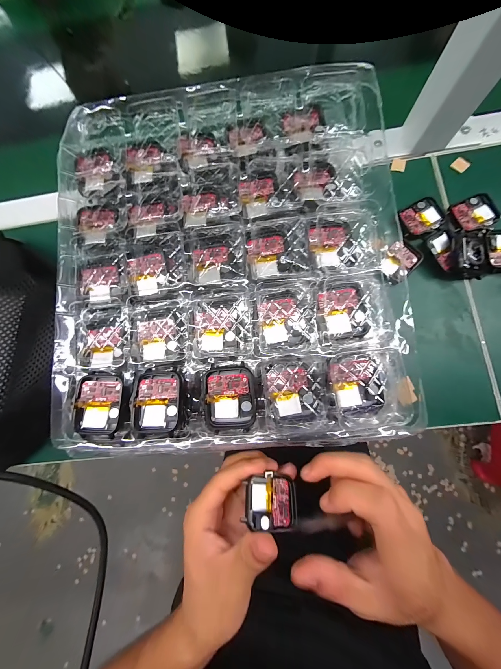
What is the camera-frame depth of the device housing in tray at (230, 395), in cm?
16.5
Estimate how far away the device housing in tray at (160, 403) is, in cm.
16.6
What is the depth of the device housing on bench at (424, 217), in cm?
24.2
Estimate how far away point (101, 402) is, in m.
0.17
